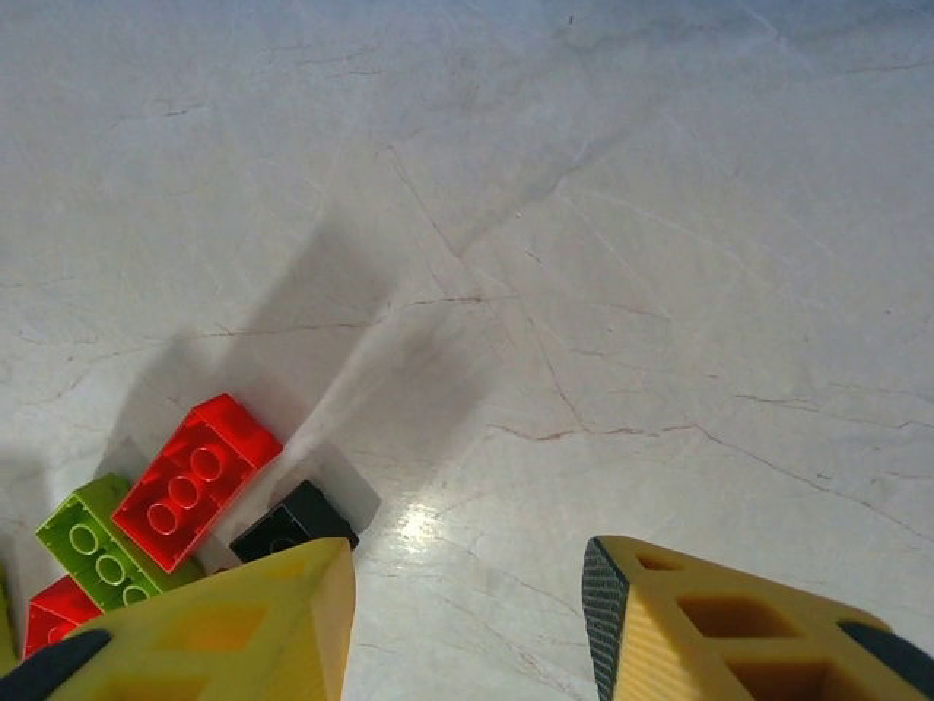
**Question:** If you stood in front of the camera looking at it, would the red lego at 219,449 be on your left?
**Answer:** No

**Question:** After a vertical flip (top swapped with bottom), which half of the image would the red lego at 219,449 be in, right or left?
**Answer:** Left

